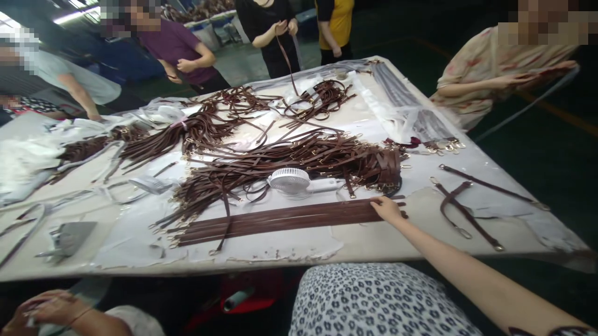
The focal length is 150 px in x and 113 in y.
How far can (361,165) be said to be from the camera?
686mm

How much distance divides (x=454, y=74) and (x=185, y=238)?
6.129 ft

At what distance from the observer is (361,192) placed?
67.4 cm

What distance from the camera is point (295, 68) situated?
1.527 metres

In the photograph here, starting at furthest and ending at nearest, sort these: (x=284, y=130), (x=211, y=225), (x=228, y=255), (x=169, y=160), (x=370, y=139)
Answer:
(x=169, y=160)
(x=284, y=130)
(x=370, y=139)
(x=211, y=225)
(x=228, y=255)

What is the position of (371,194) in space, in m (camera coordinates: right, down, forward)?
(0.296, 0.153, 0.659)

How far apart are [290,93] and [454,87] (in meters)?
1.091

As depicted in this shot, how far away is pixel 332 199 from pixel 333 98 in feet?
3.174

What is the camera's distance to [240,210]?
0.743 metres

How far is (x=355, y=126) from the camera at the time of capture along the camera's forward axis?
0.922 meters

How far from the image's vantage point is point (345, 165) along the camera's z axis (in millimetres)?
697

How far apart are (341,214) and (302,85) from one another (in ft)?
4.375

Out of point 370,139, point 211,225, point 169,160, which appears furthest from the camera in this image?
point 169,160

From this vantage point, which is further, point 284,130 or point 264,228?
point 284,130

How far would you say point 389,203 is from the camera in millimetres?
507

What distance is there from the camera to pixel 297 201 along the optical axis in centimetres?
71.8

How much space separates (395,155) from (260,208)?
74.8cm

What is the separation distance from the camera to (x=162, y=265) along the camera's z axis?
2.234 ft

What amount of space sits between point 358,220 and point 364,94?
112.4 centimetres

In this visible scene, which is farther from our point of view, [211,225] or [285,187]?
[211,225]

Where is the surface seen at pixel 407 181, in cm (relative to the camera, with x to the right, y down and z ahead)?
(47.0, 7.5, 67.8)

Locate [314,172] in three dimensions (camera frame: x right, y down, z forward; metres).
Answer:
(0.048, 0.025, 0.720)
